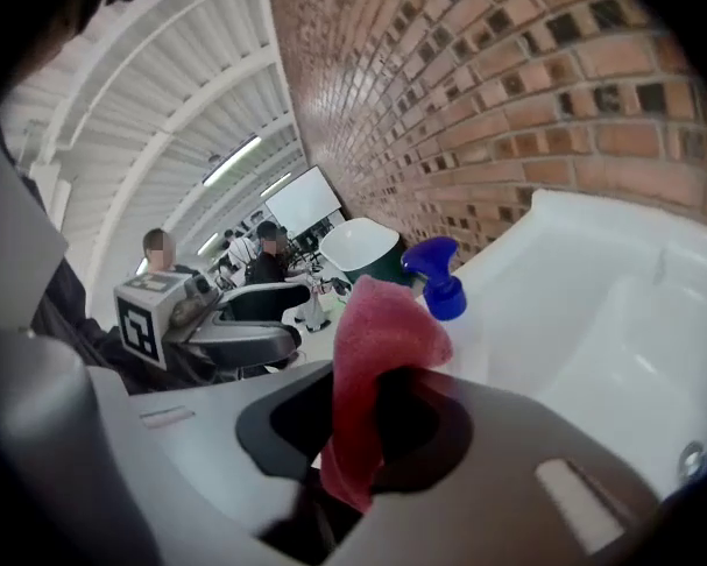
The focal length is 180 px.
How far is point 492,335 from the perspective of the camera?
0.188 m

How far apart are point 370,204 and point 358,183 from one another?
242 millimetres

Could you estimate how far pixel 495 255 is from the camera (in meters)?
0.257

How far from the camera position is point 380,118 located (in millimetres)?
588

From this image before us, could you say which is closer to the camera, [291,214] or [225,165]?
[225,165]

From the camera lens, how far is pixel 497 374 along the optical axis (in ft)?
0.498

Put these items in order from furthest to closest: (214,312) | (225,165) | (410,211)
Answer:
(225,165) > (410,211) > (214,312)

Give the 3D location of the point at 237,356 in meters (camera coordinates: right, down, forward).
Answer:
(-0.077, 0.049, 0.100)

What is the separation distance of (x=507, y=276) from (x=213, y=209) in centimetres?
566.6

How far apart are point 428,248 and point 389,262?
1259mm

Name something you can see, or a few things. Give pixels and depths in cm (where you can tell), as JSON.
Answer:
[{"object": "cloth", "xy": [370, 332], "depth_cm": 8.4}, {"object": "blue pump", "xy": [436, 276]}]

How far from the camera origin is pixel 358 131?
840mm

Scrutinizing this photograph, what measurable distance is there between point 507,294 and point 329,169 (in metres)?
2.868

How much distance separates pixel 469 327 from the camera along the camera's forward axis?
0.214m

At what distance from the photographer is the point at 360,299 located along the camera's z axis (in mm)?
96

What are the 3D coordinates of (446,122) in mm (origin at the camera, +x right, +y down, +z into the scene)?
(264, -455, 353)

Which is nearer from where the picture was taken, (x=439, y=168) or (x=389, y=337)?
(x=389, y=337)

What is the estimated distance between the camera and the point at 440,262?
0.099 metres
